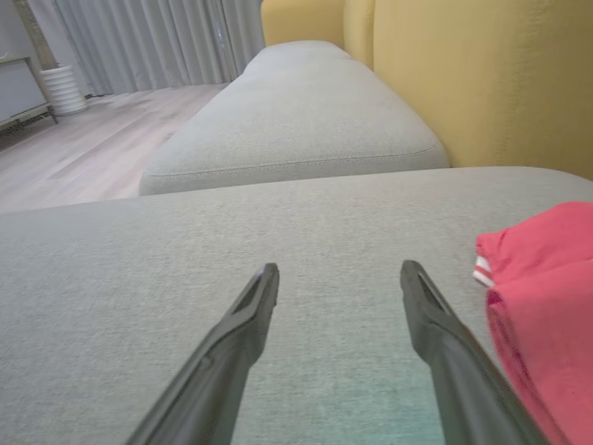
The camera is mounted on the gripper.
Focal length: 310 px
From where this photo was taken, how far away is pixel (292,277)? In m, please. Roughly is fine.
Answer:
0.21 meters
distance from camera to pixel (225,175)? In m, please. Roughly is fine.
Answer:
0.52 meters
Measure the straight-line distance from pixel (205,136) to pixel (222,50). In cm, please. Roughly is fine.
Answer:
313 centimeters
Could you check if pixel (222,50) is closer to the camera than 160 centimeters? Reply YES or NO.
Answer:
NO
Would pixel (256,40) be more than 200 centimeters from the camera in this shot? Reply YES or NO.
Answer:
YES
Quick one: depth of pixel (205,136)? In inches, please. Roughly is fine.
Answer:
23 inches
